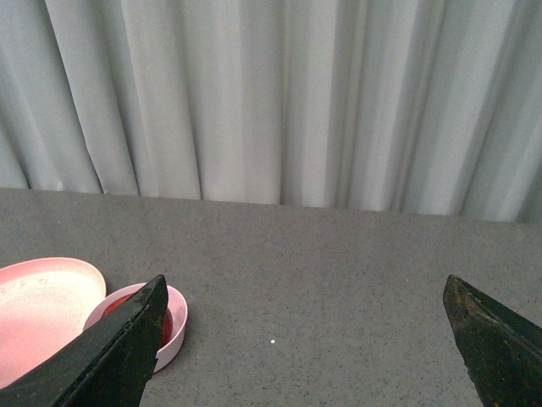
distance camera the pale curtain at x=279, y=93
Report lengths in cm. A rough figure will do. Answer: about 62 centimetres
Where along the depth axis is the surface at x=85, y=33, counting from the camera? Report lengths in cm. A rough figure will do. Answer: about 57 centimetres
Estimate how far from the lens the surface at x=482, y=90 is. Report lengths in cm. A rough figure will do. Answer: about 57 centimetres
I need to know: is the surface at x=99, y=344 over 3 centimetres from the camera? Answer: yes
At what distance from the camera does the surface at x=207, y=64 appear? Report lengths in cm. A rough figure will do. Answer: about 60 centimetres
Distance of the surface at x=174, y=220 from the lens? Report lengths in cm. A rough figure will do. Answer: about 67 centimetres
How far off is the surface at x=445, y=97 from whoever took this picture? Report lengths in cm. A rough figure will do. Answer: about 61 centimetres
